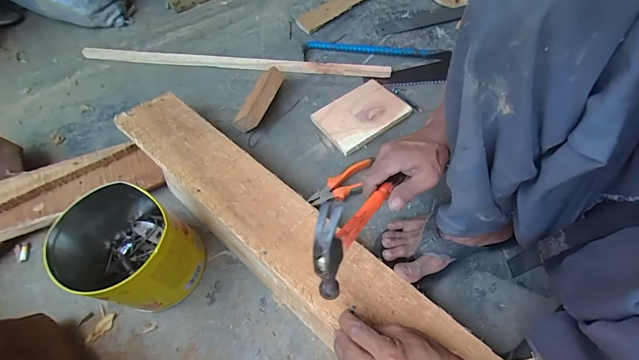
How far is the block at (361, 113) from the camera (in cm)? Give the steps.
Edges: (326, 137), (394, 93)
Actual size across the line of sight ≈ 17.3 cm
Size in the image = √((394 - 326)² + (137 - 93)²) = 81 px
Focal length ≈ 320 px
Depth = focal length × actual size / size in the image = 320 × 17.3 / 81 = 68.3 cm
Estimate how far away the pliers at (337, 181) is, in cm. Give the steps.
Edges: (315, 206), (373, 158)
Actual size across the line of sight ≈ 14.1 cm
Size in the image = √((373 - 315)² + (206 - 158)²) = 75 px
Depth = focal length × actual size / size in the image = 320 × 14.1 / 75 = 60.2 cm
